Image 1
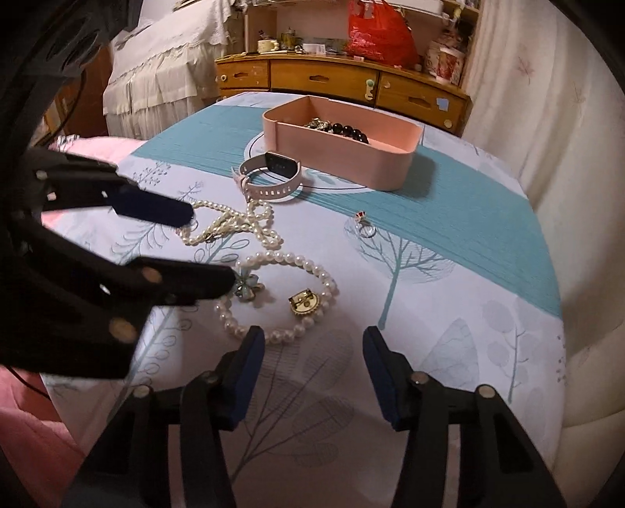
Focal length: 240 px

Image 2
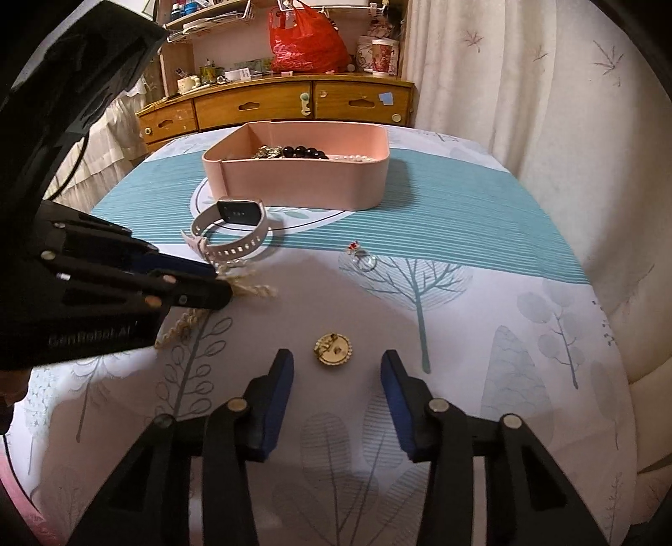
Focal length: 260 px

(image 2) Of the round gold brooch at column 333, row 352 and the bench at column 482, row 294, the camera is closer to the round gold brooch.
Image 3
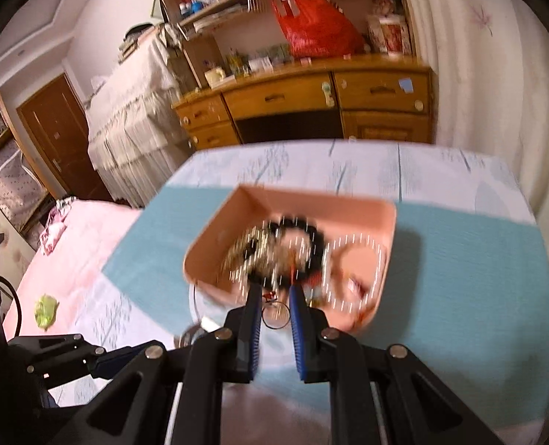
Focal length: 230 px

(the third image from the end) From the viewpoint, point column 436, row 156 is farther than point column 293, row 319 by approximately 14.8 centimetres.
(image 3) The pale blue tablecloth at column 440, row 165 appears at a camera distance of 25.2 centimetres.
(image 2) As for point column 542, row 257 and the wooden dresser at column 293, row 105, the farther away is the wooden dresser at column 293, row 105.
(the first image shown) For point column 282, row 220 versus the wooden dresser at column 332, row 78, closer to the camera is point column 282, row 220.
